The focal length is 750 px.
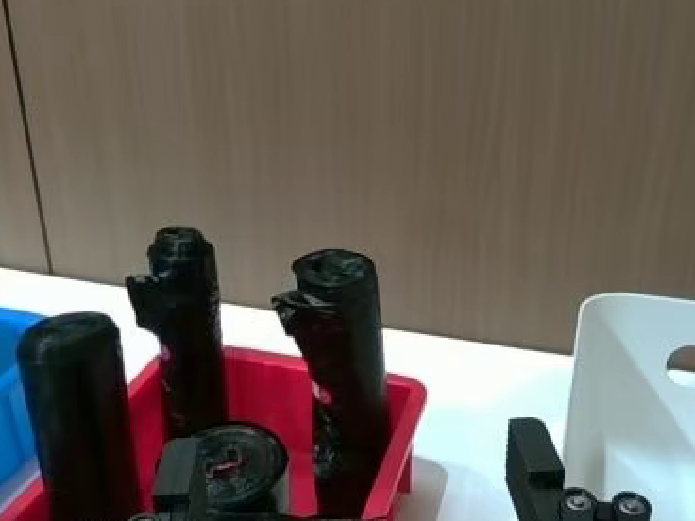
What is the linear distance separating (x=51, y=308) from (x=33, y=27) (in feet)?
0.850

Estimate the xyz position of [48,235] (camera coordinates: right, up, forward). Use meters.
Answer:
(-0.301, 0.026, 0.741)

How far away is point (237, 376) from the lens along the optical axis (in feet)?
1.605

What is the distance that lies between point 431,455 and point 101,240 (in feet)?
1.300

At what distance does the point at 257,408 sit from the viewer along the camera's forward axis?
0.495m

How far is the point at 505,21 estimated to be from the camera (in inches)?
20.79

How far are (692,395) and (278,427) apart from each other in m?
0.264

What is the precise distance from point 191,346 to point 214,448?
0.190 meters

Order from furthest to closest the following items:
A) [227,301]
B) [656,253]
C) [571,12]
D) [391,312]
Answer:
[227,301] → [391,312] → [656,253] → [571,12]

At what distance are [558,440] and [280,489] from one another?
12.54 inches

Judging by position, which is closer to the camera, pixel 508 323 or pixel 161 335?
pixel 161 335

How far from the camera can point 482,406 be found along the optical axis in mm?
559

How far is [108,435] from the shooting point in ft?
1.124

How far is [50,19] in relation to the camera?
0.642 m

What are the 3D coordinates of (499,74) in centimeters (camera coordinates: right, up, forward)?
(11.2, 13.8, 54.5)

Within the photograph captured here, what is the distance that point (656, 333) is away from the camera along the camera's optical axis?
465mm

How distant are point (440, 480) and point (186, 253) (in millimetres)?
219

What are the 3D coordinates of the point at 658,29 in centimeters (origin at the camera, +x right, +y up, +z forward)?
(21.2, 15.8, 50.0)

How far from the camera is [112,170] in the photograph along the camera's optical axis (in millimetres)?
686

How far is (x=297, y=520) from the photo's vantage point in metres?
0.250

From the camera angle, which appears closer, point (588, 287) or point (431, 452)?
point (431, 452)

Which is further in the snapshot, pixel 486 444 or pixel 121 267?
pixel 121 267

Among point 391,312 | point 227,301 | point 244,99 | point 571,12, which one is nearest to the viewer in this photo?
point 571,12
